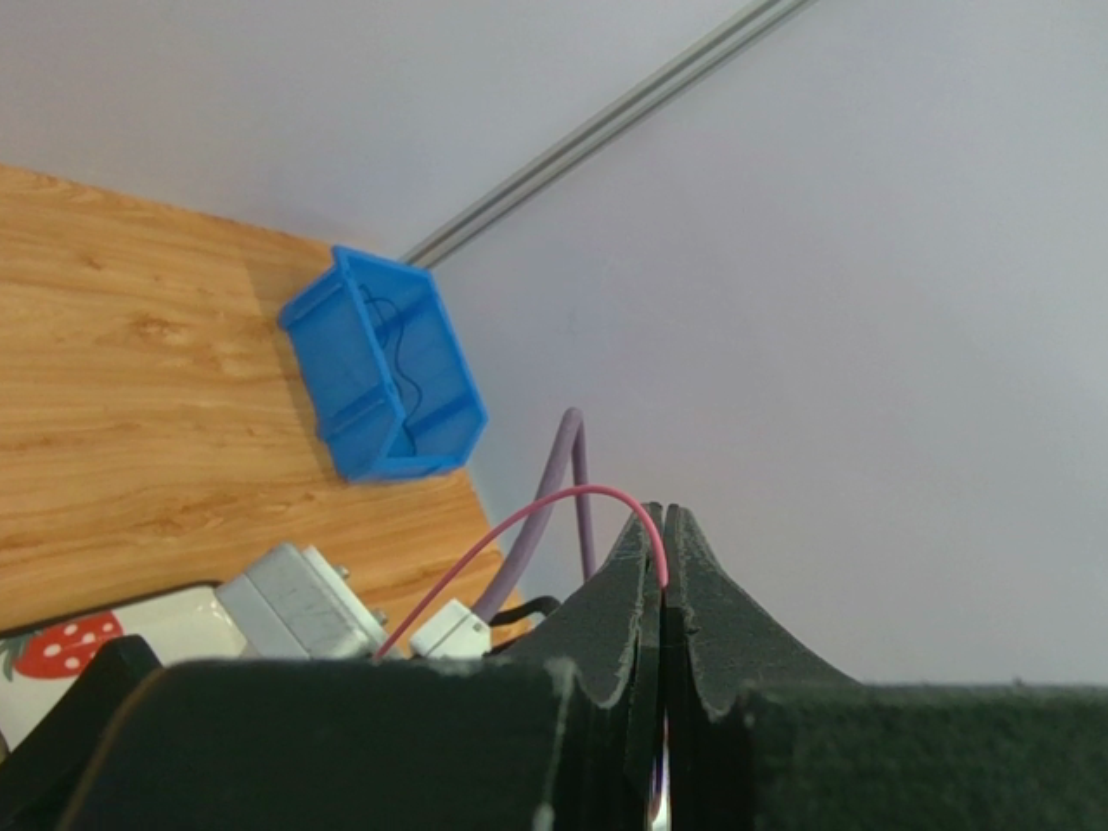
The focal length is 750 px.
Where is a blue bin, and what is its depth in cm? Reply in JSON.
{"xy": [386, 376], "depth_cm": 76.4}
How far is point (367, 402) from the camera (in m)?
0.768
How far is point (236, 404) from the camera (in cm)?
72.6
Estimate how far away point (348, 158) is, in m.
0.824
